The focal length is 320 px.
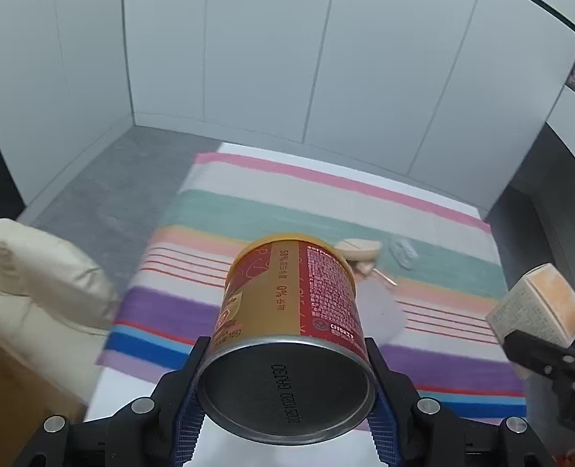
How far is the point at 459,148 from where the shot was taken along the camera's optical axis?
1100 mm

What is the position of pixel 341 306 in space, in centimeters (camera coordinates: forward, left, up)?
(9.5, -1.7, -2.2)

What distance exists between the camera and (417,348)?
1.161 ft

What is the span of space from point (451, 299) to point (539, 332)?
30.7 centimetres

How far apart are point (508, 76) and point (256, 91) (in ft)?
3.218

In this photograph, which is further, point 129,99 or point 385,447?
point 129,99

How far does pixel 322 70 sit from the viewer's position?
1.059 meters

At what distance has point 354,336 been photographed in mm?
86

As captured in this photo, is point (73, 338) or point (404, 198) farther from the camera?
point (404, 198)

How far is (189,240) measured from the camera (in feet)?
1.374

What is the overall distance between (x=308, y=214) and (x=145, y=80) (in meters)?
1.251

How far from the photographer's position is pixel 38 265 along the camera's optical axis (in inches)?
11.63

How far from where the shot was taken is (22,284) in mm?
327

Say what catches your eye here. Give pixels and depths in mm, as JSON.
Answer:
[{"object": "translucent sheet", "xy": [380, 314], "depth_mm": 353}, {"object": "striped table", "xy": [285, 206], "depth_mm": 490}]

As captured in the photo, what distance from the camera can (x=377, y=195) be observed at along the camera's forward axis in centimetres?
54.7

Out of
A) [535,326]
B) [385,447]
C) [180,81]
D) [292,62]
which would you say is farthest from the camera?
[180,81]

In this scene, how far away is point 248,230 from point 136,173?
3.213ft

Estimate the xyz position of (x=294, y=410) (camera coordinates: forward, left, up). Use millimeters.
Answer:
(92, -3, -58)
